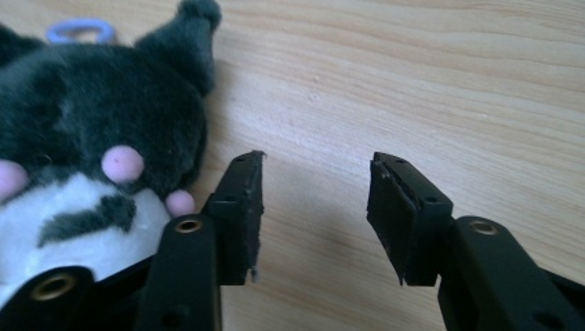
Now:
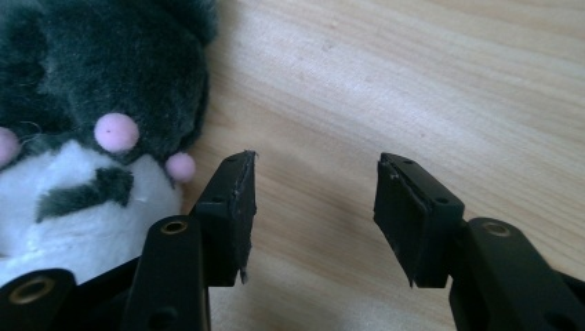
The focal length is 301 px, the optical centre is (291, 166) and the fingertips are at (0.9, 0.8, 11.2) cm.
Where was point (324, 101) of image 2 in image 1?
[313, 142]
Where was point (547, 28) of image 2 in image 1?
[497, 74]
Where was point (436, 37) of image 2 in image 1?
[406, 85]
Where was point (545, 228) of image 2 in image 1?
[540, 249]
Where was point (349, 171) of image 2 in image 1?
[341, 205]
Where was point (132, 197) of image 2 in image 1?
[134, 224]
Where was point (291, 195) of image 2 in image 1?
[287, 232]
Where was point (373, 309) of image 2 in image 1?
out of view
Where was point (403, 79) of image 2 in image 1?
[382, 120]
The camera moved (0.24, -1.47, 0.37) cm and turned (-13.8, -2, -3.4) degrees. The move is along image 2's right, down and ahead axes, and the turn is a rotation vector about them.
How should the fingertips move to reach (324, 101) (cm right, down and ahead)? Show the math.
Match in image 1: (313, 142)
Lens distortion: small
Without the rotation = (313, 142) rotated by (13.8, 2, 3.4) degrees = (329, 68)
Shift in y = 68 - 101 = -33 px
Pixels from centre = 68 - 166 = -98 px
Depth = (focal length * move down - pixels from centre * move ahead) / shift = (301 * (-1.47) - (-98) * 0.37) / (-33) = (-442.47 - (-36.26)) / (-33) = -406.21 / (-33) = 12.3 cm
Right of the camera = (x - centre x) * depth / focal length = (324 - 291) * 12.3 / 301 = 1.3 cm
Down from the camera = (y - centre y) * depth / focal length = (101 - 166) * 12.3 / 301 = -2.7 cm
From the fingertips = (right, down, depth) - fingertips = (1.3, -2.7, 12.3) - (0.9, 0.8, 11.2) = (0.4, -3.5, 1.1) cm
Is that point where the fingertips would close? no
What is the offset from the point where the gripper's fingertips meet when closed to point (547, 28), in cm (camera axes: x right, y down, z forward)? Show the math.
Match in image 1: (497, 74)
Lens distortion: small
Without the rotation = (497, 74) rotated by (13.8, 2, 3.4) degrees = (545, -2)
Shift in y = -2 - 28 = -30 px
Pixels from centre = -2 - 166 = -168 px
Depth = (focal length * move down - pixels from centre * move ahead) / shift = (301 * (-1.47) - (-168) * 0.37) / (-30) = (-442.47 - (-62.16)) / (-30) = -380.31 / (-30) = 12.7 cm
Right of the camera = (x - centre x) * depth / focal length = (547 - 291) * 12.7 / 301 = 10.8 cm
Down from the camera = (y - centre y) * depth / focal length = (28 - 166) * 12.7 / 301 = -5.8 cm
From the fingertips = (right, down, depth) - fingertips = (10.8, -5.8, 12.7) - (0.9, 0.8, 11.2) = (9.9, -6.6, 1.5) cm
Is that point where the fingertips would close? no
